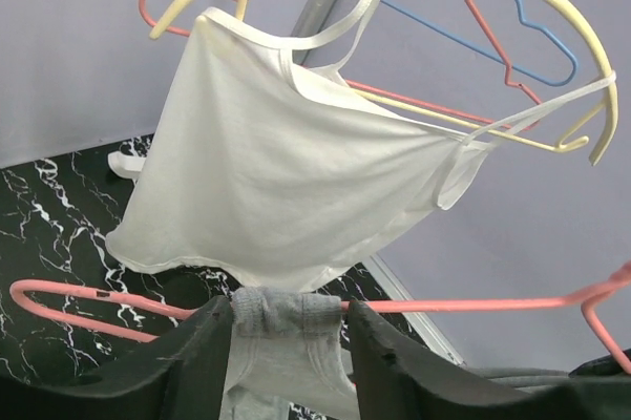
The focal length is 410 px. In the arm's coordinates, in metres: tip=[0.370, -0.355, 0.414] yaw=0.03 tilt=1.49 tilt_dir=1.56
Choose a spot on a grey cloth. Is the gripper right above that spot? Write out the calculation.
Grey cloth: at (285, 361)
Where the gripper would land: (282, 317)
Offset right in the image ~ 0.011 m
Offset up in the image ~ -0.008 m
Image right, in the arm's axes = (cos(yaw), sin(yaw)) = (cos(0.03), sin(0.03)) = (1.000, 0.030)
Image up, in the arm's axes = (-sin(yaw), cos(yaw)) = (-0.030, 1.000)
Move = offset right * image right + offset up * image up = 0.011 * (1.000, 0.030) + (-0.008) * (-0.030, 1.000) = (0.011, -0.008) m
Goal = tip + move = (0.370, -0.355) + (0.011, -0.008) = (0.381, -0.363) m
Length of the move = sqrt(0.011**2 + (-0.008)**2) = 0.014 m
Lined up (within 0.02 m)? 0.014 < 0.02, so yes
